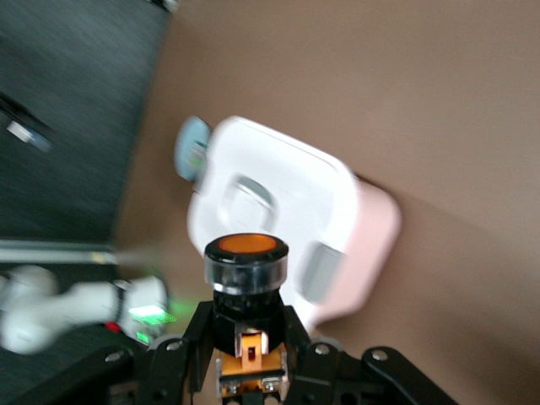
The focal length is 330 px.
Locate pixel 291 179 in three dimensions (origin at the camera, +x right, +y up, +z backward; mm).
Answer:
(24, 30, -401)

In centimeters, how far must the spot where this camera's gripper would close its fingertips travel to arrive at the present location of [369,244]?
28.4

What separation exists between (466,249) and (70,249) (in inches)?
64.55

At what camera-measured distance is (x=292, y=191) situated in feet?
1.304

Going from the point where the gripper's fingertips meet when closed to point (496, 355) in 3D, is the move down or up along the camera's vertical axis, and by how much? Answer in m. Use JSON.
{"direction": "down", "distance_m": 0.102}

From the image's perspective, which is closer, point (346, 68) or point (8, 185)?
point (346, 68)

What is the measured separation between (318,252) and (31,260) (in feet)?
5.140

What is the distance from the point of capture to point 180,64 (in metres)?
1.187

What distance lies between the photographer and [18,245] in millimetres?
1399

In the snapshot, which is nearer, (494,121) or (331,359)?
(331,359)

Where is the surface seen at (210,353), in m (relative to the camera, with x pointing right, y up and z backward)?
(-0.028, -0.068, -0.148)

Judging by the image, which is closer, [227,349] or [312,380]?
[312,380]

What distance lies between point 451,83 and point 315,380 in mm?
441

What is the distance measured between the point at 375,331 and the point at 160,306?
2.458 ft

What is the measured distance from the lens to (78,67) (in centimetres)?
131.9

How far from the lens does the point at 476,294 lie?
1.201 feet

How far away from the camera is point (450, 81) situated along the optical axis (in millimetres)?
420

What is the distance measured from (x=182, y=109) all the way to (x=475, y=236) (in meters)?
0.988

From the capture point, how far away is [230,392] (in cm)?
13.1

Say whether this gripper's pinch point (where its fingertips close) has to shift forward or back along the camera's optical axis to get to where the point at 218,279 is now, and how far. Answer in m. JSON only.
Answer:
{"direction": "back", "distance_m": 0.039}

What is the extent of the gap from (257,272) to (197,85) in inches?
40.79

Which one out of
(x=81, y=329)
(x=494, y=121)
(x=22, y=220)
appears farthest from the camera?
(x=22, y=220)

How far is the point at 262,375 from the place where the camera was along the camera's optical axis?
5.10 inches

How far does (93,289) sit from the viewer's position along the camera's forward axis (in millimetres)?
943

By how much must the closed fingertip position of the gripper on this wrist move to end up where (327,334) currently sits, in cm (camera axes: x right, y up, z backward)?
(10.0, -14.9, -35.8)

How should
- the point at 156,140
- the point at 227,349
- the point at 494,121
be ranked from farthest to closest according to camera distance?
the point at 156,140 > the point at 494,121 > the point at 227,349

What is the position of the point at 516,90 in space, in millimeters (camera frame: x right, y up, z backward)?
(273, 126, -360)
